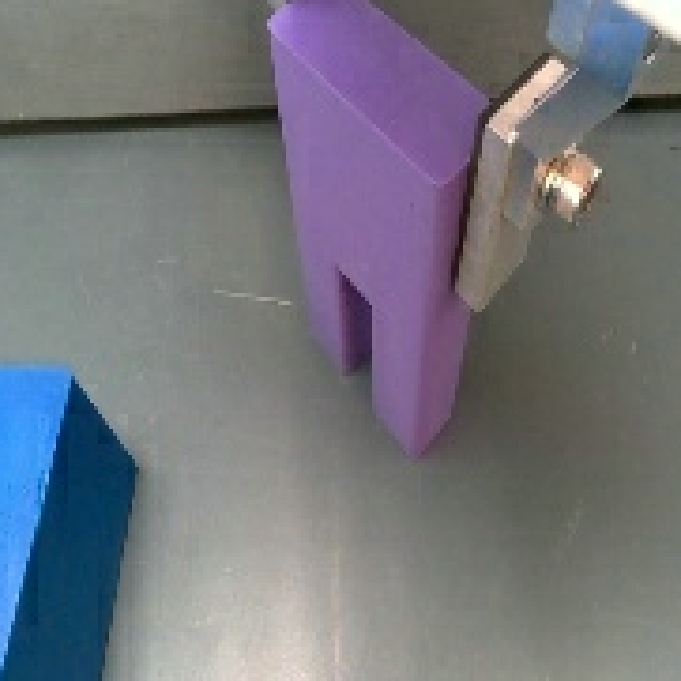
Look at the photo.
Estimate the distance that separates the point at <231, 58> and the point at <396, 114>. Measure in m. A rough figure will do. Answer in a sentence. As the crow flies, the point at <231, 58> to the point at <396, 114> is 0.14 metres.
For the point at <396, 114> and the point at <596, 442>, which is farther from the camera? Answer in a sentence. Measured from the camera, the farther of the point at <396, 114> and the point at <596, 442> is the point at <596, 442>.
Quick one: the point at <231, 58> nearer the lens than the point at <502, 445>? No
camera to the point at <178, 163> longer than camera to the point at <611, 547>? Yes
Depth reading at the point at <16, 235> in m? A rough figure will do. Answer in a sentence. The estimated depth of the point at <16, 235> from the camera is 0.24 metres.
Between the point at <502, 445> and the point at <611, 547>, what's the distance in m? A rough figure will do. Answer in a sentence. Between the point at <502, 445> and the point at <611, 547>, the distance is 0.04 metres.
